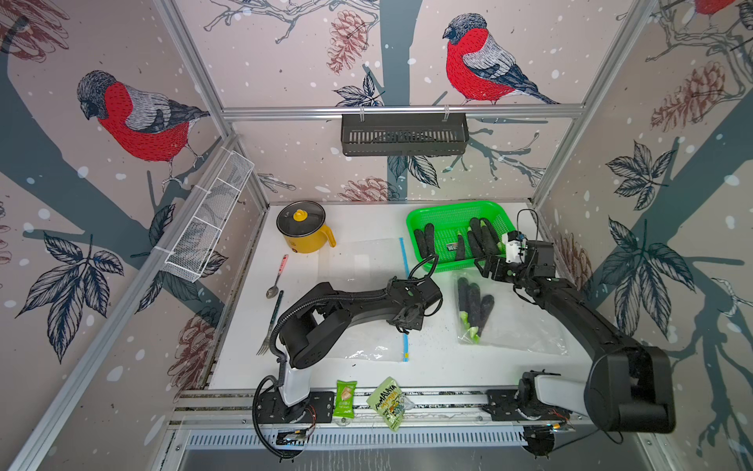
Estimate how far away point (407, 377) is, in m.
0.799
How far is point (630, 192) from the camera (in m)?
0.749
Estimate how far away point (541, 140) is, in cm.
105.5
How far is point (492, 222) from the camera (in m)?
1.111
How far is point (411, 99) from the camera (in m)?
0.952
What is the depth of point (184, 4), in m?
0.739
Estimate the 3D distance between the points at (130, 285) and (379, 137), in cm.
83.5
